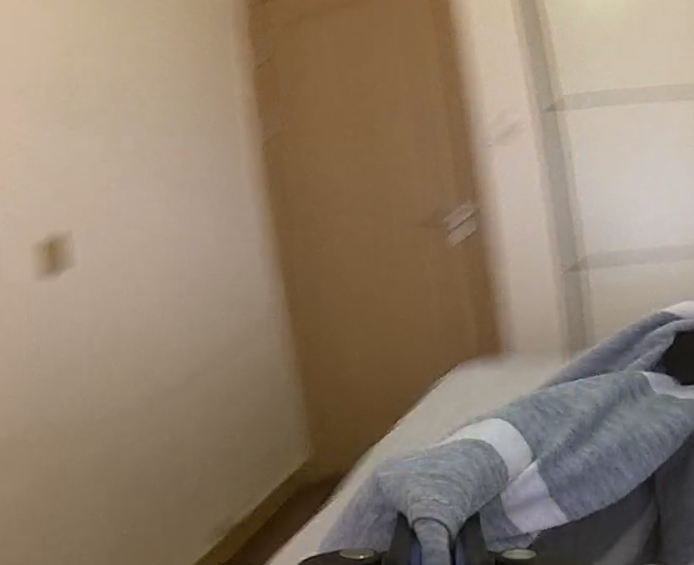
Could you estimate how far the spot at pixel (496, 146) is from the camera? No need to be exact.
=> 213 cm
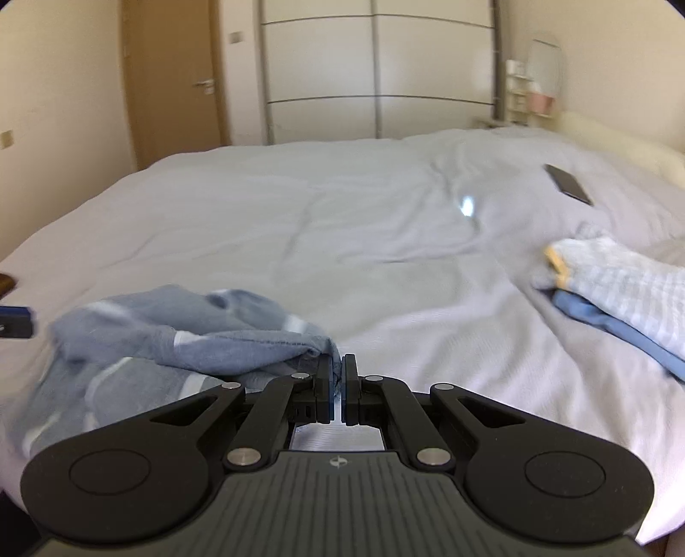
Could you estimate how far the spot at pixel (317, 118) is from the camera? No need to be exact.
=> 193 cm
